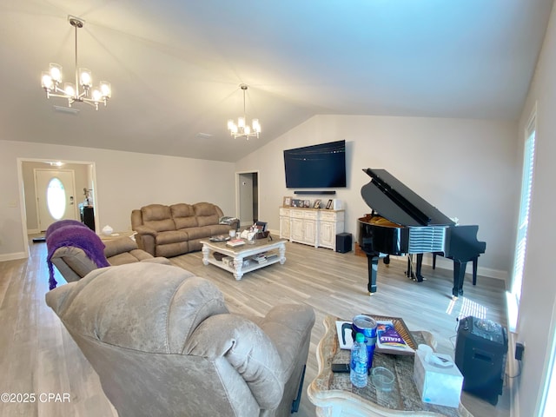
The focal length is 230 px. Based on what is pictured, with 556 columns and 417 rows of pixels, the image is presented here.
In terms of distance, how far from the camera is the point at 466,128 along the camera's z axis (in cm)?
375

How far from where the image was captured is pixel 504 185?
11.6 ft

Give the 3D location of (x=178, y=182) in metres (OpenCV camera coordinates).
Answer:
(-2.90, -0.75, 6.80)

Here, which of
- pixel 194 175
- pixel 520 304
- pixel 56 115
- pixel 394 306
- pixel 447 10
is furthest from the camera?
pixel 194 175

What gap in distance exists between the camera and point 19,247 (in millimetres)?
4715

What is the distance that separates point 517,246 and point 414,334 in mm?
2480

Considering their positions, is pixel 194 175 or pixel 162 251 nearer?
pixel 162 251

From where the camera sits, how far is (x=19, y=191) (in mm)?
4680

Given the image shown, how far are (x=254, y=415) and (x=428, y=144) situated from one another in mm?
4719

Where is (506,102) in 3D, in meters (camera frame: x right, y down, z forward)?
(2.75, -1.27, 2.80)

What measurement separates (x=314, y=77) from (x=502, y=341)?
327 cm

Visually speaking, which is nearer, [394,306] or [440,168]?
[394,306]

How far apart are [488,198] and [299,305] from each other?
153 inches

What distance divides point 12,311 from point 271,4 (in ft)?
13.6

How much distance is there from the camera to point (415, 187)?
4.32 meters

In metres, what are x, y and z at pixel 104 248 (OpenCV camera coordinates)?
(-2.19, 0.51, 2.95)

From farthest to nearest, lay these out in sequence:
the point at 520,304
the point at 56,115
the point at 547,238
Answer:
the point at 56,115 > the point at 520,304 > the point at 547,238

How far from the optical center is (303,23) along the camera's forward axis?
2.01m

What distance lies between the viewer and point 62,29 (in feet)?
8.73

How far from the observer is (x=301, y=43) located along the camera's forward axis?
2.32 metres

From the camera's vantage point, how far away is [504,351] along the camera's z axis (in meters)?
1.53

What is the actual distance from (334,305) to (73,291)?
2559 mm

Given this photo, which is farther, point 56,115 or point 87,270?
point 56,115
